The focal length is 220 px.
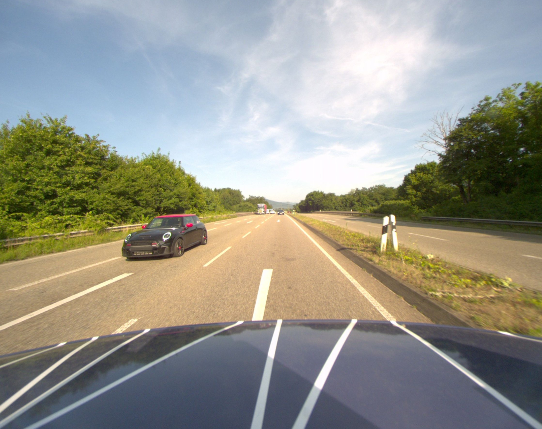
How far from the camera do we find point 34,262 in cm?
859

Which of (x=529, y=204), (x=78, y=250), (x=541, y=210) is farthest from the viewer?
(x=529, y=204)

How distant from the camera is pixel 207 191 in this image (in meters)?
41.0

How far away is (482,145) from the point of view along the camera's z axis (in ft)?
67.7

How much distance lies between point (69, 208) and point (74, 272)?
11562 millimetres

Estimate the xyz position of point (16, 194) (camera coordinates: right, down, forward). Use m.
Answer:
(-13.16, -1.03, 11.97)

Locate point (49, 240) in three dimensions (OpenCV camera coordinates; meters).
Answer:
(-9.76, 1.15, 10.18)

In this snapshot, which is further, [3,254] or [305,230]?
[305,230]

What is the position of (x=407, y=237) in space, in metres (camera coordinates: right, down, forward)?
(7.05, 1.18, 11.13)

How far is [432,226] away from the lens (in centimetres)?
1852

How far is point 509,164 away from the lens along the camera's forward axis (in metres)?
19.1

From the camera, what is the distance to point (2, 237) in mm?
8471

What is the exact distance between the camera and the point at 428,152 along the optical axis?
87.4 feet

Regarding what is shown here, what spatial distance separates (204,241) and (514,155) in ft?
88.2

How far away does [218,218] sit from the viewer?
34809 millimetres

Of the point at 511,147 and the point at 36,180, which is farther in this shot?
the point at 511,147

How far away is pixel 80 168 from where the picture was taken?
15.8 metres

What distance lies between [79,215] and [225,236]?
34.7ft

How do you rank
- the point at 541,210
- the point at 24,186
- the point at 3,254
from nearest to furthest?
1. the point at 3,254
2. the point at 24,186
3. the point at 541,210

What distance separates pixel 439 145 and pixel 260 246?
3213 cm

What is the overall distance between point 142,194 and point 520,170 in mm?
33010

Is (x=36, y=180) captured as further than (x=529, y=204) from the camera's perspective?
No

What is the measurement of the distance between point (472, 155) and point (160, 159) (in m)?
33.2
